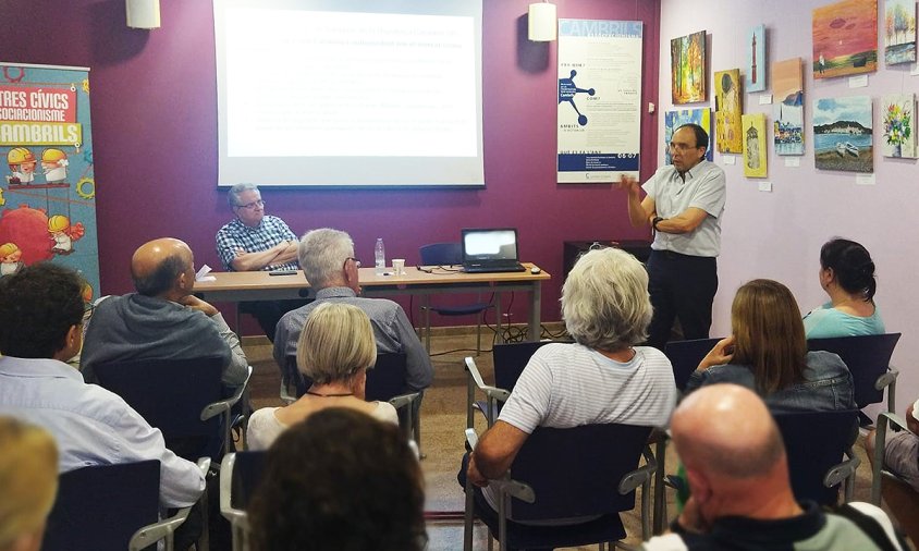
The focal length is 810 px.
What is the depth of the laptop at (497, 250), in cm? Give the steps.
Edges: (461, 250), (519, 250)
True size ≈ 35.2 cm
Apparent size = 519 - 461 = 58 px
Distance = focal length × true size / apparent size = 810 × 35.2 / 58 = 491.6 cm
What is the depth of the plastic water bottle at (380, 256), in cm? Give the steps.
Edges: (378, 237), (381, 275)
True size ≈ 24.7 cm
Apparent size = √((381 - 378)² + (275 - 237)²) = 38 px
Distance = focal length × true size / apparent size = 810 × 24.7 / 38 = 526.5 cm
